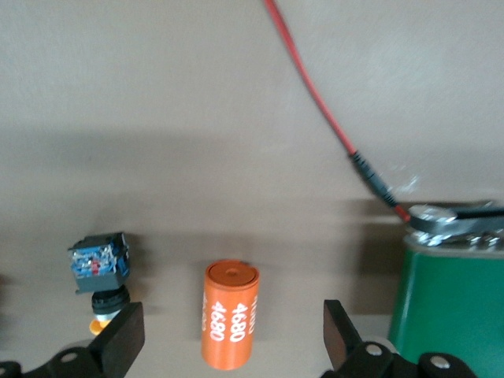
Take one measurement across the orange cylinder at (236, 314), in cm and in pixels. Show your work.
Real size: about 4.3 cm
Edges: (203, 313), (254, 316)
Size in pixels = sqrt((254 - 203)^2 + (316 - 313)^2) = 51 px
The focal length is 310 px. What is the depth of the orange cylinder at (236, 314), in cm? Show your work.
Depth = focal length * real size / size in pixels = 310 * 4.3 / 51 = 26.1 cm
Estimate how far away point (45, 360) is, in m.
0.292
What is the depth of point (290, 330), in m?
0.299
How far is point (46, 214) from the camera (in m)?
0.255
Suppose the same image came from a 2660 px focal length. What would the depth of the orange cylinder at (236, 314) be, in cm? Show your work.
Depth = focal length * real size / size in pixels = 2660 * 4.3 / 51 = 224.3 cm
